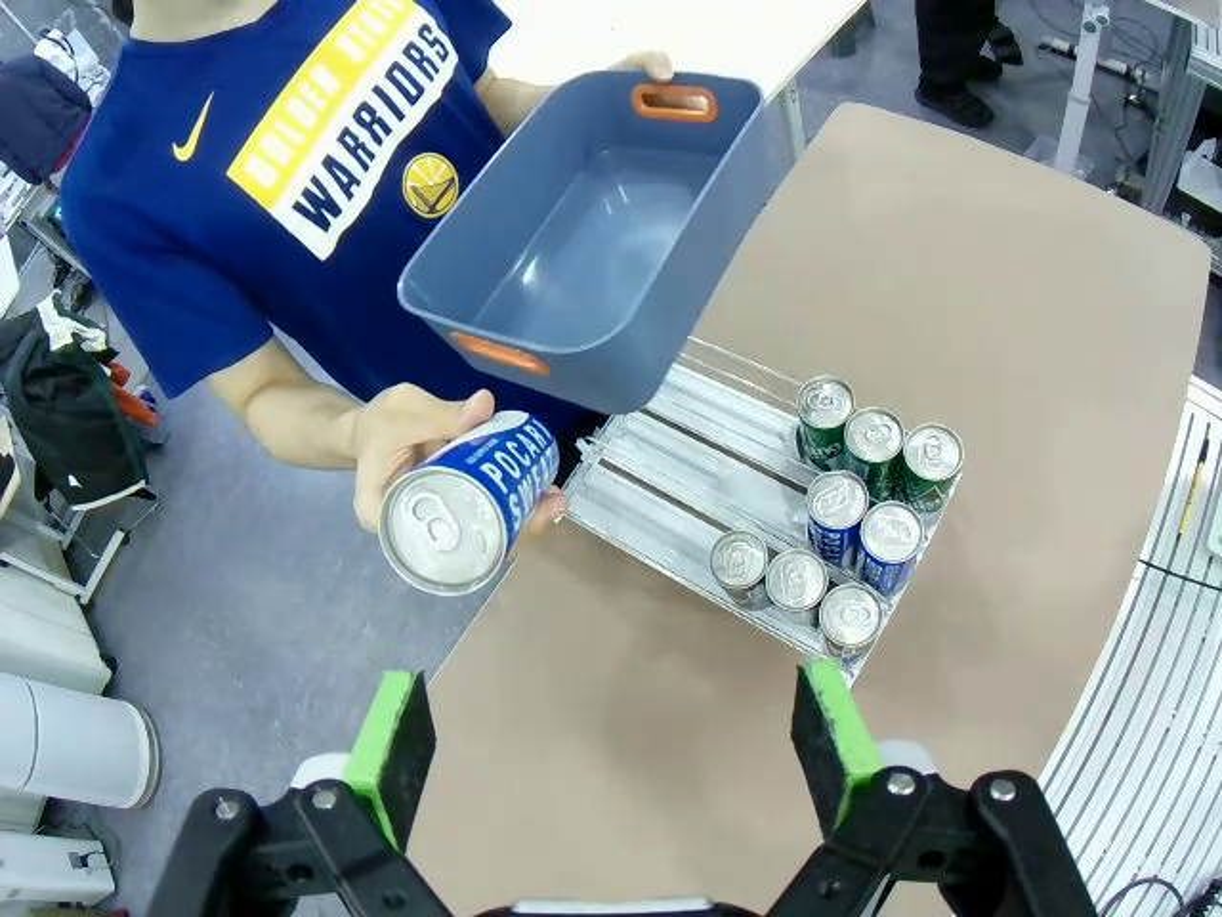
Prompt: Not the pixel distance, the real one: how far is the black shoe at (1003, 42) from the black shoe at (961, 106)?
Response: My estimate is 547 mm.

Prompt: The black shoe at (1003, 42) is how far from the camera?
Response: I'd say 1958 mm.

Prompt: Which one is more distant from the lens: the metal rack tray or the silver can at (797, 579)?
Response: Farther: the metal rack tray

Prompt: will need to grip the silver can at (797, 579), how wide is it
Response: Roughly 49 mm.

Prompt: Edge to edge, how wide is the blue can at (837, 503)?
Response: I'd estimate 43 mm.

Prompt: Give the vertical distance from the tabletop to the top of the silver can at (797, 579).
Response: Its top is 127 mm up.

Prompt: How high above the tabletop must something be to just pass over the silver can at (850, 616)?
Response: Its top is 126 mm up.

